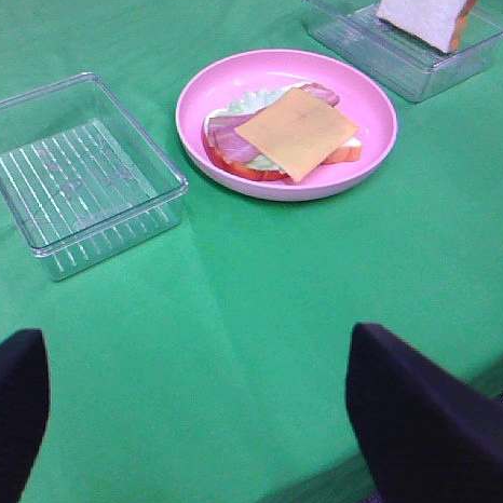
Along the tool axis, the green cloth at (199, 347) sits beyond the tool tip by 0.233 m.
